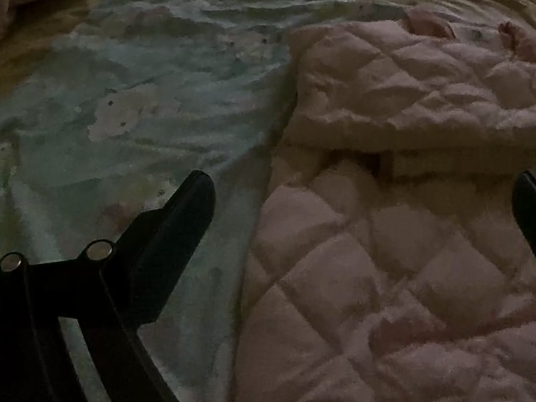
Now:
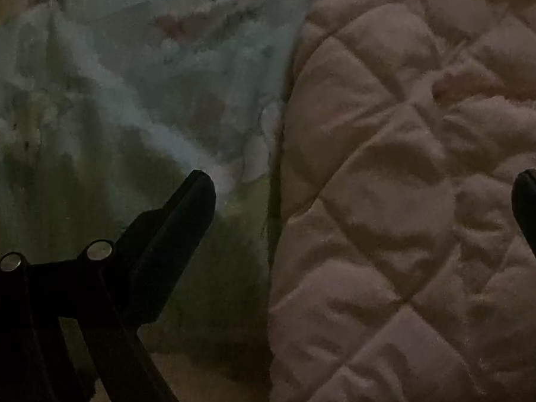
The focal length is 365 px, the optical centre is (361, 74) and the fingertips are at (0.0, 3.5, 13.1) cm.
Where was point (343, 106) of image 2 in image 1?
[286, 364]
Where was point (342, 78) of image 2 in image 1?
[285, 335]
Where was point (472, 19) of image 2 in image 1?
[416, 249]
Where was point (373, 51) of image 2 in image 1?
[314, 306]
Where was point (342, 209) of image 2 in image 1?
out of view
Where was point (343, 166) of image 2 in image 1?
out of view
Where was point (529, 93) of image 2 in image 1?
[463, 332]
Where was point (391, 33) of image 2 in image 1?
[332, 284]
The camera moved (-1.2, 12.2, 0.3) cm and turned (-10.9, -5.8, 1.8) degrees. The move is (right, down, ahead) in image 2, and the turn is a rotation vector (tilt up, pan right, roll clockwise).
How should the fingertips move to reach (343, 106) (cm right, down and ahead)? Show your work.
Same point in image 1: (286, 364)
Lens distortion: too large to triangulate
Estimated depth: about 18.9 cm
Right of the camera = (x - centre x) * depth / focal length = (343 - 361) * 18.9 / 365 = -0.9 cm
Down from the camera = (y - centre y) * depth / focal length = (106 - 74) * 18.9 / 365 = 1.7 cm
From the fingertips = (right, down, depth) - fingertips = (-0.9, 1.7, 18.9) - (0.0, 3.5, 13.1) = (-0.9, -1.8, 5.8) cm
Between the fingers? no
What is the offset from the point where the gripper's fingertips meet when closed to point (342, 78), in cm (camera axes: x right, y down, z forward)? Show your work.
Same point in image 1: (285, 335)
Lens distortion: too large to triangulate
Estimated depth: about 20.3 cm
Right of the camera = (x - centre x) * depth / focal length = (342 - 361) * 20.3 / 365 = -1.1 cm
Down from the camera = (y - centre y) * depth / focal length = (78 - 74) * 20.3 / 365 = 0.2 cm
From the fingertips = (right, down, depth) - fingertips = (-1.1, 0.2, 20.3) - (0.0, 3.5, 13.1) = (-1.1, -3.3, 7.2) cm
Between the fingers? no
